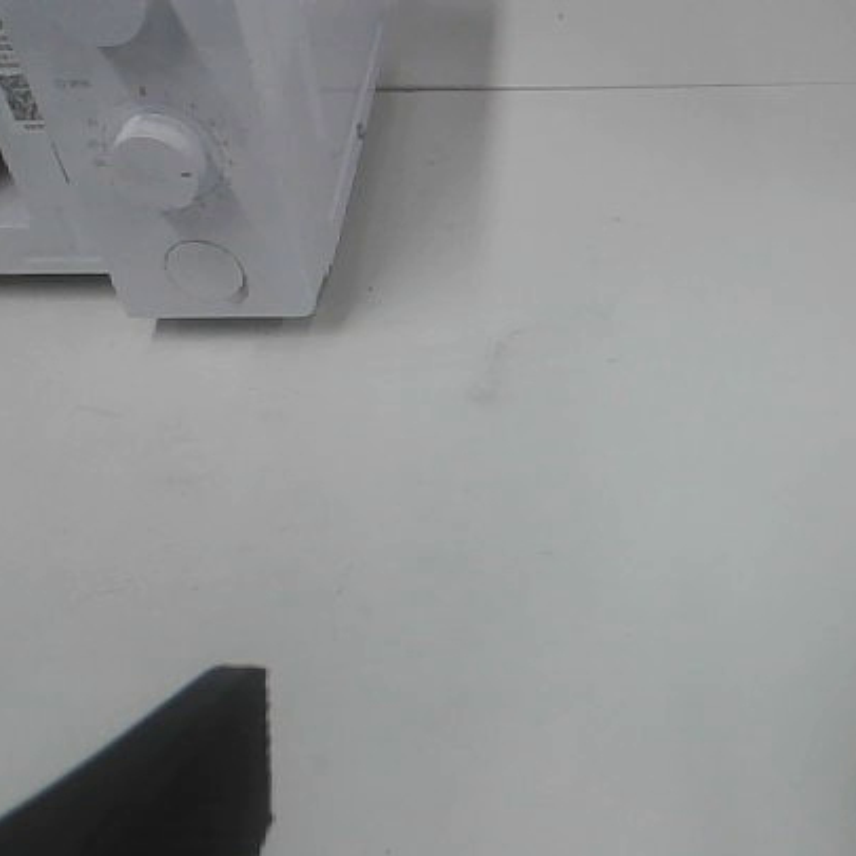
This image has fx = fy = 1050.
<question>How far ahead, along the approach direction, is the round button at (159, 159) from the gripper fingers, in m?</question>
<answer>0.355 m</answer>
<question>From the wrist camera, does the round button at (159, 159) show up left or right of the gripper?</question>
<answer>Left</answer>
